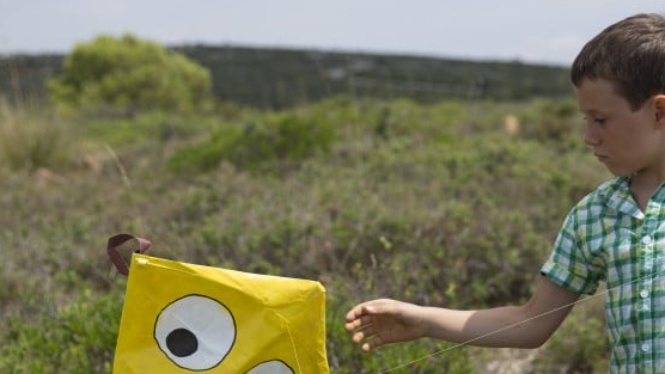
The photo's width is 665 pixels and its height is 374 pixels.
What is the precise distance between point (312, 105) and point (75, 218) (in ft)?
22.6

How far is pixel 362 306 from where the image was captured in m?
2.33

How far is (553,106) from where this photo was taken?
1181cm

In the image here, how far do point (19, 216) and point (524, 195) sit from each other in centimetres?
374

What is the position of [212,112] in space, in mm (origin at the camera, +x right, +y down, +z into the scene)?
(-1920, -1189, 15832)

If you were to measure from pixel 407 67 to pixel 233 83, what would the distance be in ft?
11.3

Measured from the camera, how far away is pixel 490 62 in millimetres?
20189

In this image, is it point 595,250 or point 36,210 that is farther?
point 36,210

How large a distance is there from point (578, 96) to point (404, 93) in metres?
14.5

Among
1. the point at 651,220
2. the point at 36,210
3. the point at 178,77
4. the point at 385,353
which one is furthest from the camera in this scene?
the point at 178,77

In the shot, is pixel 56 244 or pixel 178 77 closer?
pixel 56 244

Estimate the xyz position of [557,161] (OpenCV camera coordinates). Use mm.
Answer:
(1899, -217, 7908)

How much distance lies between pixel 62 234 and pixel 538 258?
300cm

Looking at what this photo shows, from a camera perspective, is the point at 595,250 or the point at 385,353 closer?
the point at 595,250

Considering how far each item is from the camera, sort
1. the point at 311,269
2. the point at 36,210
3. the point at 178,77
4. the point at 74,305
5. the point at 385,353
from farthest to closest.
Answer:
the point at 178,77, the point at 36,210, the point at 311,269, the point at 74,305, the point at 385,353

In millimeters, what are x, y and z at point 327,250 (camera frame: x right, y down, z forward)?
(-27, 343, 5167)

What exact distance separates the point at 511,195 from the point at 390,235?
68.3 inches

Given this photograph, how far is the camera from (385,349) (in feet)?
12.0

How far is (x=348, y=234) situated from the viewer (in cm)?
523

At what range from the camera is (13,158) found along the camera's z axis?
990 cm

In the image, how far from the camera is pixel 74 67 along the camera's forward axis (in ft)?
56.8

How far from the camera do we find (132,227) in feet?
20.0

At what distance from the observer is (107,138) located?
11865mm
